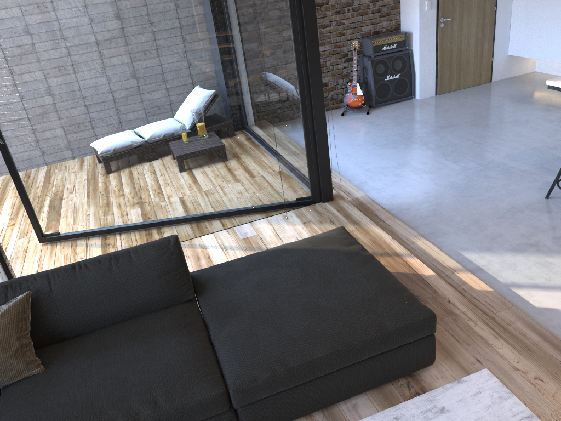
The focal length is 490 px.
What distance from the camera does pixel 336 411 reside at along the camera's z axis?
2.25m

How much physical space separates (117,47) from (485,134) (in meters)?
4.10

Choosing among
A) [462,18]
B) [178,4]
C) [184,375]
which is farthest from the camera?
[462,18]

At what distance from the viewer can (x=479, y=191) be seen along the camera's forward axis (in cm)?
439

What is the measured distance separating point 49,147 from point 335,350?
2.93 m

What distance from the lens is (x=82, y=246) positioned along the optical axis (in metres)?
4.11

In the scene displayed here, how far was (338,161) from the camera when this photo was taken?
544 cm

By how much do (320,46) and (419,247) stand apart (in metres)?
4.19

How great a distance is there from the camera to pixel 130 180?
402 cm

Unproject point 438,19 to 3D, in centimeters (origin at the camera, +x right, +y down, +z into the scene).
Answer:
(218, -274, 671)

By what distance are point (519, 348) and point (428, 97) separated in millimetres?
5383

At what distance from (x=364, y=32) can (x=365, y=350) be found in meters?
5.80

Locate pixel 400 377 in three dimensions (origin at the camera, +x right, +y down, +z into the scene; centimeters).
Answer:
(58, 76, 233)

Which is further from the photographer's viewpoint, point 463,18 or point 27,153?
point 463,18

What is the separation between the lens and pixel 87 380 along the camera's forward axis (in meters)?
2.11

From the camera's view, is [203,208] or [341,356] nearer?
[341,356]

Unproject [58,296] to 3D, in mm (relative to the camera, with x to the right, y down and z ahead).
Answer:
(-1075, 382, 2355)

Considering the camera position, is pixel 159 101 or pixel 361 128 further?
pixel 361 128

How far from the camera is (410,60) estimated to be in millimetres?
6971

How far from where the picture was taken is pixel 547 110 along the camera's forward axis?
6.00 m

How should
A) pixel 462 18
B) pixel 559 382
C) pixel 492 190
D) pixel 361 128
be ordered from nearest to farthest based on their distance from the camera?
pixel 559 382
pixel 492 190
pixel 361 128
pixel 462 18

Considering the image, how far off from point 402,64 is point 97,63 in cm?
470

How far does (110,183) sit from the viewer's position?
159 inches
